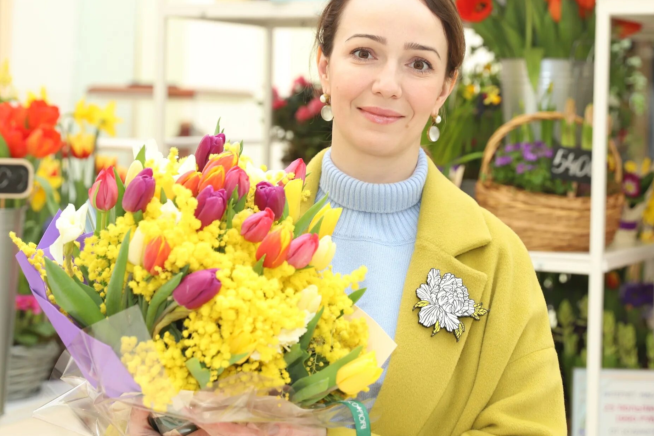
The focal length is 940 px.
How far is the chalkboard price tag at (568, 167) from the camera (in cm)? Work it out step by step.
Edges: (551, 166), (591, 166)
Actual span ≈ 9.8 cm
Apparent span = 591 - 551 = 40 px
Depth = focal length × actual span / apparent span = 940 × 9.8 / 40 = 230.3 cm
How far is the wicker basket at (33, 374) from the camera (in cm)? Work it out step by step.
Edges: (22, 345), (22, 399)
Actual span ≈ 13.1 cm
Apparent span = 399 - 345 = 54 px
Depth = focal length × actual span / apparent span = 940 × 13.1 / 54 = 228.0 cm
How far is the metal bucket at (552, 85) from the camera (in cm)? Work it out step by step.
Edges: (501, 89), (592, 89)
Actual span ≈ 23.7 cm
Apparent span = 592 - 501 = 91 px
Depth = focal length × actual span / apparent span = 940 × 23.7 / 91 = 244.8 cm
